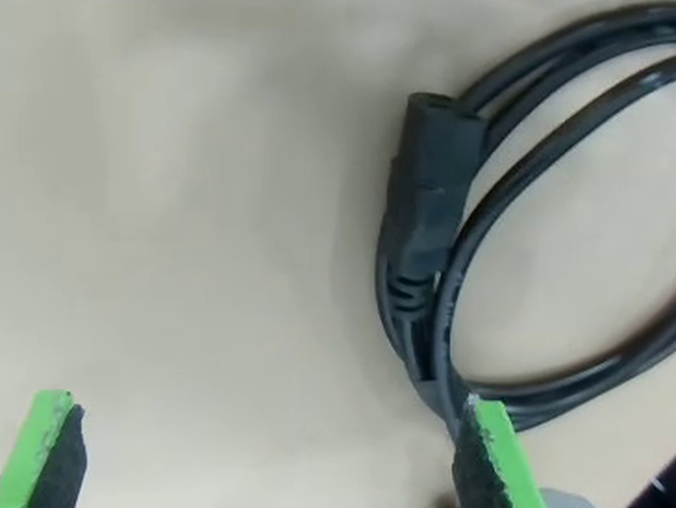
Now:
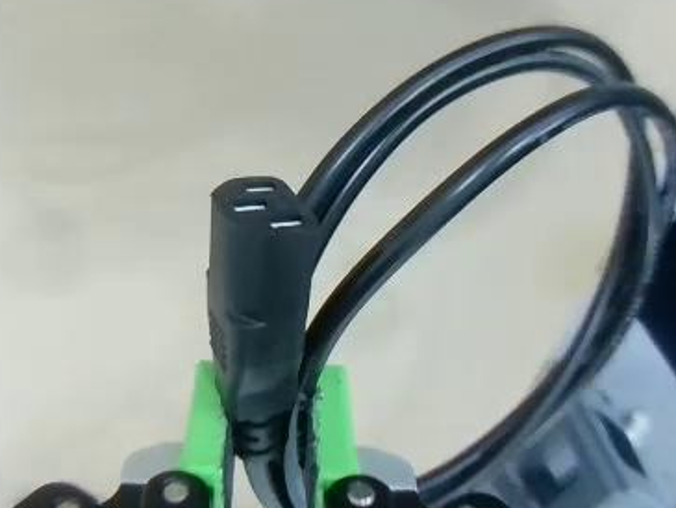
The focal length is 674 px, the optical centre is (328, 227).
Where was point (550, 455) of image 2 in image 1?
out of view
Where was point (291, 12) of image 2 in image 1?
[278, 240]
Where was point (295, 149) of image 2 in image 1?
[226, 421]
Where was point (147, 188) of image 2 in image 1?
[2, 418]
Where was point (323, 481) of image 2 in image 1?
on the gripper
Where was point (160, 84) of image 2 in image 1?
[48, 291]
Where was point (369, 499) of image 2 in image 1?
on the gripper
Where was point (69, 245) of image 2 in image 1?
out of view
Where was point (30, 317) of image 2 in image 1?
out of view
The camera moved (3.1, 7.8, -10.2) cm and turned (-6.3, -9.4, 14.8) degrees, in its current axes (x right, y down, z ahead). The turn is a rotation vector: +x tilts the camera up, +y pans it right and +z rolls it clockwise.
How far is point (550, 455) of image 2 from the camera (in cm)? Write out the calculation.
Same point in image 1: out of view, so can't triangulate
Depth ≈ 160.3 cm
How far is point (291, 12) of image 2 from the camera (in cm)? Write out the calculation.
Same point in image 1: (278, 240)
Lens distortion: too large to triangulate
Depth ≈ 28.7 cm
